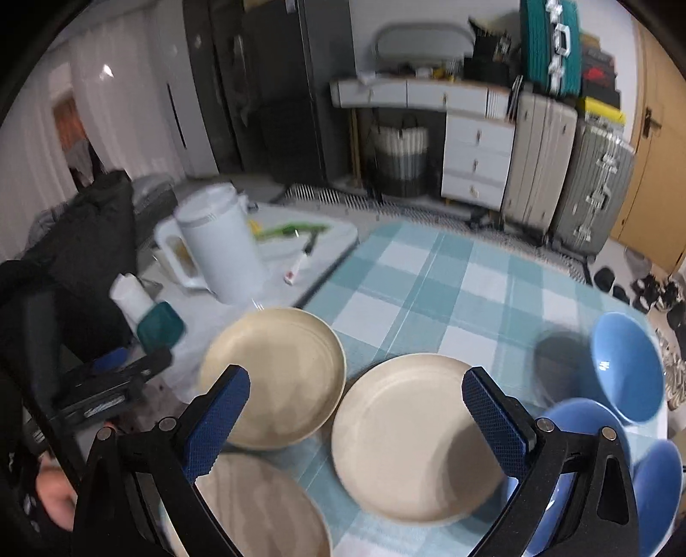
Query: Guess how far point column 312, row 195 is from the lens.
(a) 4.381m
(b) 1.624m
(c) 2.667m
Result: (b)
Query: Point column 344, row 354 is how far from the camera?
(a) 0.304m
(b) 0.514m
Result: (a)
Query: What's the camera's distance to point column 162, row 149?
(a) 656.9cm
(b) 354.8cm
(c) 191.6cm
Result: (c)
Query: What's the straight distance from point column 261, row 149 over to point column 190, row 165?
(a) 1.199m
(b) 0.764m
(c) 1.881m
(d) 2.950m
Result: (a)
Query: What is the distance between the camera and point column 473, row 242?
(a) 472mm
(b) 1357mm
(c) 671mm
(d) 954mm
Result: (a)
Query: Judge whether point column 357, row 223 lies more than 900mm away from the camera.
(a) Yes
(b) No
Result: (a)
